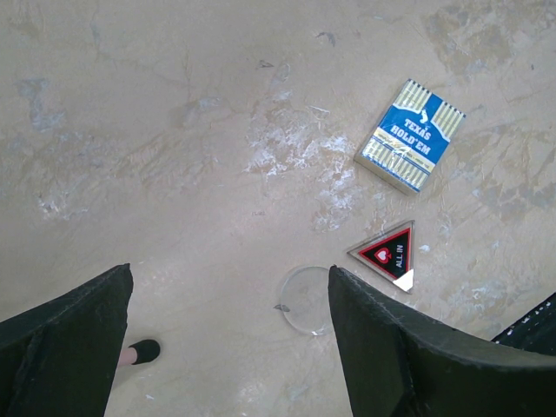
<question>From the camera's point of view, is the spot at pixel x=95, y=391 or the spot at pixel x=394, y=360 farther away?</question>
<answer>The spot at pixel x=95, y=391, I'd say.</answer>
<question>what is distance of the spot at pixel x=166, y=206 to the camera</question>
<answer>Its depth is about 35.0 cm.</answer>
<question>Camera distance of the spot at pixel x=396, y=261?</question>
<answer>It's roughly 36.1 cm from the lens.</answer>
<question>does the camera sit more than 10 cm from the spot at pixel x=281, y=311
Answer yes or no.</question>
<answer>Yes</answer>
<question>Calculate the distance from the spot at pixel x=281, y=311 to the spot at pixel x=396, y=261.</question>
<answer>11.8 cm</answer>
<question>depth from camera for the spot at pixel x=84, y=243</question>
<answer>Maybe 33.9 cm.</answer>
